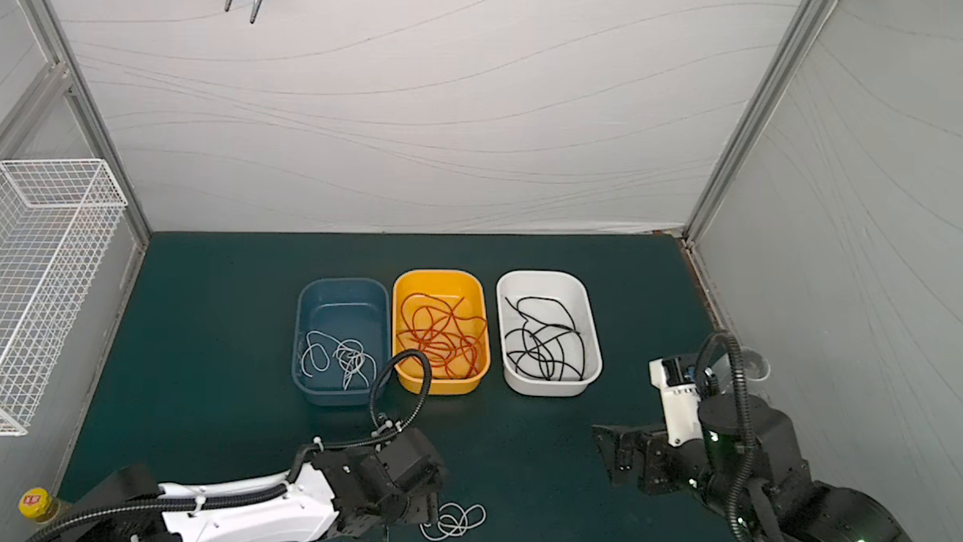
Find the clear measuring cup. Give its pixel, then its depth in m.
(751, 358), 0.823 m
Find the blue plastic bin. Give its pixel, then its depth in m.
(343, 327), 1.082 m
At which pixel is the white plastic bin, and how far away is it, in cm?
(551, 345), 104.8 cm
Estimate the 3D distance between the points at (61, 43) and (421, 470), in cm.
85.8
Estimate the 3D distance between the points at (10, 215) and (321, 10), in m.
0.535
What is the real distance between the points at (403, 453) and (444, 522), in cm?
25.9
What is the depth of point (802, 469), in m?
0.492
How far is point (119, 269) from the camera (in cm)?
119.1
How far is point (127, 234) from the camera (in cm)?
121.9
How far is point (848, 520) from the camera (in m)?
0.455
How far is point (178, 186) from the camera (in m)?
1.163
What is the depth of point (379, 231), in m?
1.280
